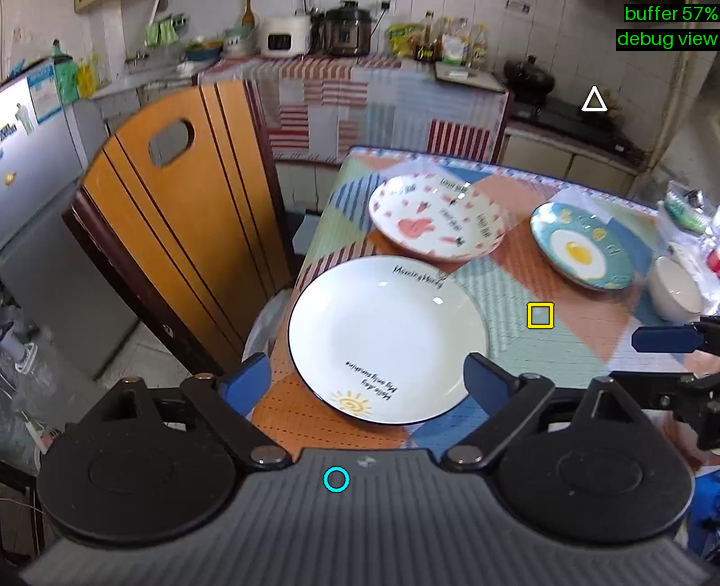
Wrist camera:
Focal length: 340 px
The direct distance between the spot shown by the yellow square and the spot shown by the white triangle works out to 148 cm.
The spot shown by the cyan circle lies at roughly 5 cm from the camera.
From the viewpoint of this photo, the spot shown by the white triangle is 115 cm away.
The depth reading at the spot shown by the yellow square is 38 cm.
